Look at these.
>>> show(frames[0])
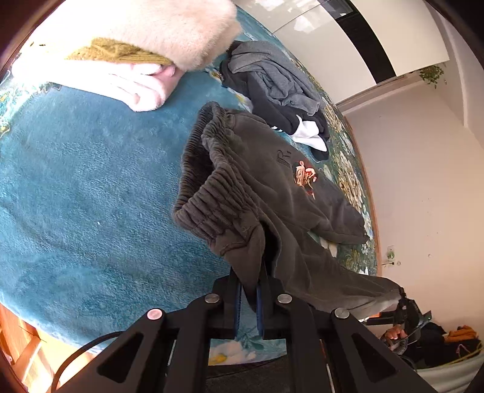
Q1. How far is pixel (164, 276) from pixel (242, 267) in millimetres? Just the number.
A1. 113

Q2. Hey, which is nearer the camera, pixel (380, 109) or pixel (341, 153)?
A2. pixel (341, 153)

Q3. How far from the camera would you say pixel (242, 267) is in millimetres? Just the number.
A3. 98

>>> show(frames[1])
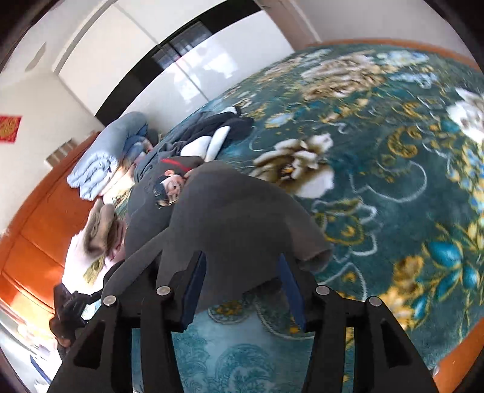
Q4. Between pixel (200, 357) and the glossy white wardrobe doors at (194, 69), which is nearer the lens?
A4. pixel (200, 357)

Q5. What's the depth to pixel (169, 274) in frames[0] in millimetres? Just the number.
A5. 174

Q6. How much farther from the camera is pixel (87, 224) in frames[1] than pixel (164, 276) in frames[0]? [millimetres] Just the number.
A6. 194

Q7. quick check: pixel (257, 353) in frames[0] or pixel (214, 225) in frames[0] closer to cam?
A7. pixel (214, 225) in frames[0]

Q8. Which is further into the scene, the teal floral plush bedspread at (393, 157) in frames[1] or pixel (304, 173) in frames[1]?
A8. pixel (304, 173) in frames[1]

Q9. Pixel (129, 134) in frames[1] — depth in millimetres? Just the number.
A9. 1054

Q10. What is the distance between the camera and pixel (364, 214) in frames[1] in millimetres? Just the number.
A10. 144

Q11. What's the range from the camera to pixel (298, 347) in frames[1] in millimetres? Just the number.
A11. 110

